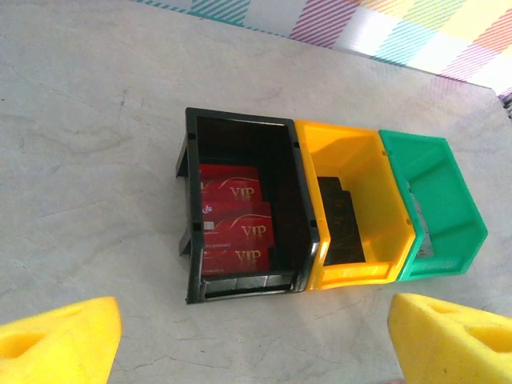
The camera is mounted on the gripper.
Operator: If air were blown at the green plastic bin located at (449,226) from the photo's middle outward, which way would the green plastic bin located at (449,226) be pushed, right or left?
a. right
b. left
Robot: a
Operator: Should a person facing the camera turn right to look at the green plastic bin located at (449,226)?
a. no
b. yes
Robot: a
